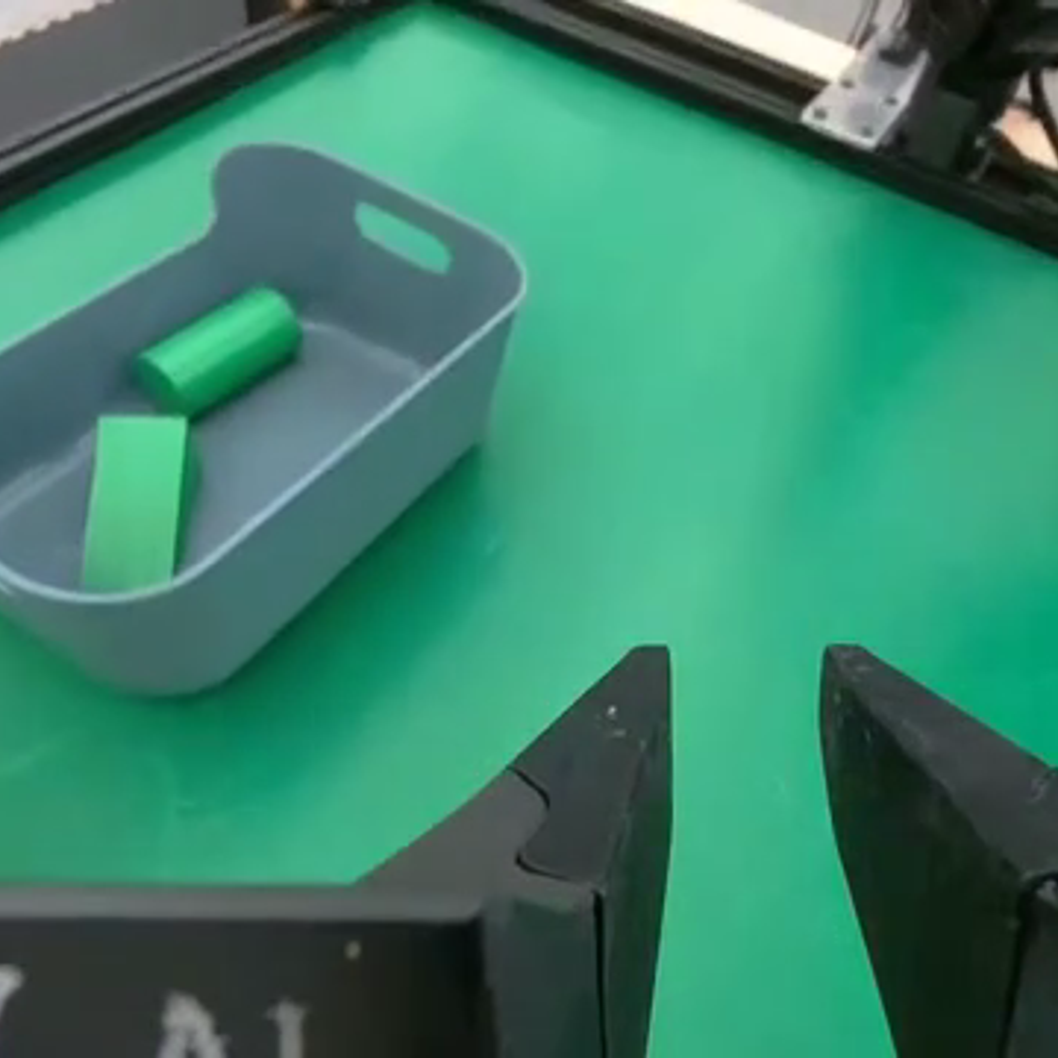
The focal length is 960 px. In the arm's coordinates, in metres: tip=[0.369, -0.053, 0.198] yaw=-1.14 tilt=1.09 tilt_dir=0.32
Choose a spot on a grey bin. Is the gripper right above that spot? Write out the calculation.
Grey bin: at (380, 310)
Where the gripper would land: below the image
Gap right in the image ≈ -0.095 m
Gap up in the image ≈ 0.289 m
Image right, in the arm's axes = (cos(yaw), sin(yaw)) = (cos(-1.14), sin(-1.14)) = (0.418, -0.909)
Image up, in the arm's axes = (-sin(yaw), cos(yaw)) = (0.909, 0.418)
Move = gap right × image right + gap up × image up = -0.095 × (0.418, -0.909) + 0.289 × (0.909, 0.418) = (0.223, 0.207) m
Goal = tip + move = (0.369, -0.053) + (0.223, 0.207) = (0.592, 0.154) m
Distance to move = √(0.223² + 0.207²) = 0.304 m
Lined up (within 0.02 m)? 0.304 ≥ 0.02, so no
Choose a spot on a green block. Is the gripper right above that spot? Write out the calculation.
Green block: at (145, 483)
Where the gripper would land: below the image
Gap right in the image ≈ -0.158 m
Gap up in the image ≈ 0.184 m
Image right, in the arm's axes = (cos(yaw), sin(yaw)) = (cos(-1.14), sin(-1.14)) = (0.418, -0.909)
Image up, in the arm's axes = (-sin(yaw), cos(yaw)) = (0.909, 0.418)
Move = gap right × image right + gap up × image up = -0.158 × (0.418, -0.909) + 0.184 × (0.909, 0.418) = (0.101, 0.221) m
Goal = tip + move = (0.369, -0.053) + (0.101, 0.221) = (0.470, 0.168) m
Distance to move = √(0.101² + 0.221²) = 0.243 m
Lined up (within 0.02 m)? 0.243 ≥ 0.02, so no
